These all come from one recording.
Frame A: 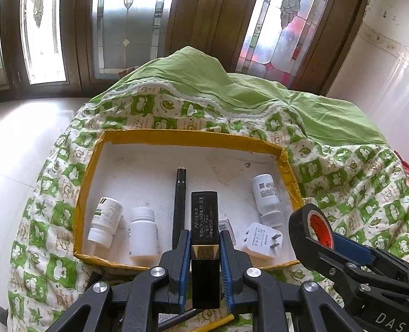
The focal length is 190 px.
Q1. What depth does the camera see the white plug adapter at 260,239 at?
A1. about 8.7 inches

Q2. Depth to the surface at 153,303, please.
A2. about 2.3 inches

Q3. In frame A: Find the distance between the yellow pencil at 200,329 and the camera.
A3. about 6.2 inches

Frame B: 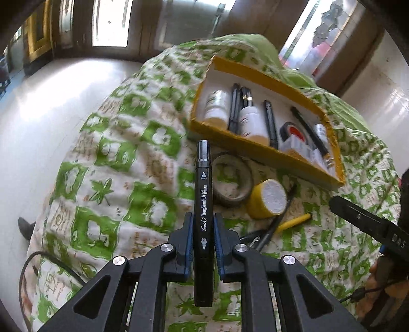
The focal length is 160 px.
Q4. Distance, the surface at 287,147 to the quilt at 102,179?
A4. about 9.1 inches

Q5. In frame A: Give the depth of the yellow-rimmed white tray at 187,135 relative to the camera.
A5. about 11.1 inches

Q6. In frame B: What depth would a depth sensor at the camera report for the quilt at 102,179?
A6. about 4.8 inches

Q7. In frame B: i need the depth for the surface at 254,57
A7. about 10.8 inches

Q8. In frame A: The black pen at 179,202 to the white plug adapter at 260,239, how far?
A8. about 4.6 inches

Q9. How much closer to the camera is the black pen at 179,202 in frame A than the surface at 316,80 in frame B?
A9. 20.4 inches

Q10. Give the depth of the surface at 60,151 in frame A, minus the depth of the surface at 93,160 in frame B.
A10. 5.6 inches

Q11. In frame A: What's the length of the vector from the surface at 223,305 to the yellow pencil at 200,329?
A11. about 1.7 inches

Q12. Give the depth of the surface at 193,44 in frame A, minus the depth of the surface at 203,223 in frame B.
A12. 30.9 inches

